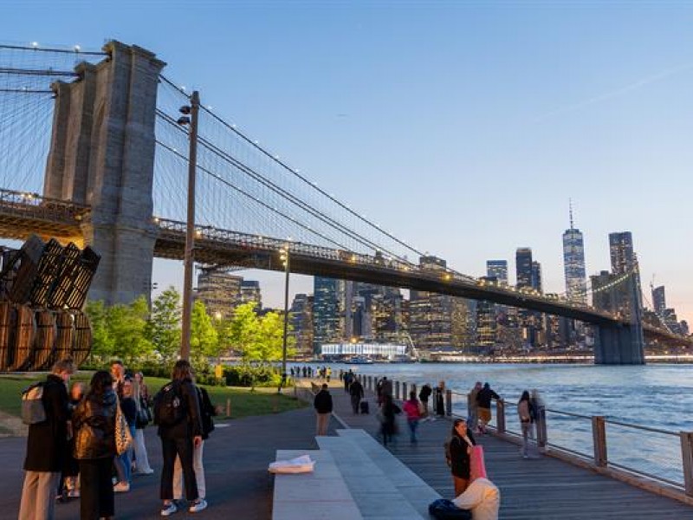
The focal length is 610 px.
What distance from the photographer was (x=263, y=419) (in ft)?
69.9

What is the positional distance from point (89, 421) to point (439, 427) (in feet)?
48.8

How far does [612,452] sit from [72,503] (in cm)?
2023

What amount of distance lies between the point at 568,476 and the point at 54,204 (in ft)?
160

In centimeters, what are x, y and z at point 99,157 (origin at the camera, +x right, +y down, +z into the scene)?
(-2041, -847, 4994)

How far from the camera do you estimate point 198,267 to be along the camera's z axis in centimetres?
5703

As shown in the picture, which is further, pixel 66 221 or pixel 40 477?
pixel 66 221

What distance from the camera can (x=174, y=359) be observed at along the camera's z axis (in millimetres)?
46812

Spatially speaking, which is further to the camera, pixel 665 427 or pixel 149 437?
pixel 665 427

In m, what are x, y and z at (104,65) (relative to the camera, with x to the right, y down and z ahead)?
(-21.33, -17.13, 53.31)

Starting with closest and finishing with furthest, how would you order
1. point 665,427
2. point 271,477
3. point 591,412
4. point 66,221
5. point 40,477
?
point 40,477 < point 271,477 < point 665,427 < point 591,412 < point 66,221

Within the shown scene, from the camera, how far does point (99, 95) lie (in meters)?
53.7

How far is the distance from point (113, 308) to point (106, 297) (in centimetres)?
493

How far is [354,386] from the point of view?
82.5 feet

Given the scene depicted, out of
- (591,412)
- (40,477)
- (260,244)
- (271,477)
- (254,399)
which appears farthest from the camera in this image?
(260,244)

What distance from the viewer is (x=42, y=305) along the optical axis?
14180 mm

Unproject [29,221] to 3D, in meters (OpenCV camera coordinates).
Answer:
(-25.46, -3.09, 48.53)

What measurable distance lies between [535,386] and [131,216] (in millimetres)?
48760

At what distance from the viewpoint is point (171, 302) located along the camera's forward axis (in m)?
47.1

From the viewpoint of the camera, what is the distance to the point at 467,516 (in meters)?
7.19

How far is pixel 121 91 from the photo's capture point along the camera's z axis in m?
51.1

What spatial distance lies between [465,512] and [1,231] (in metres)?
55.9
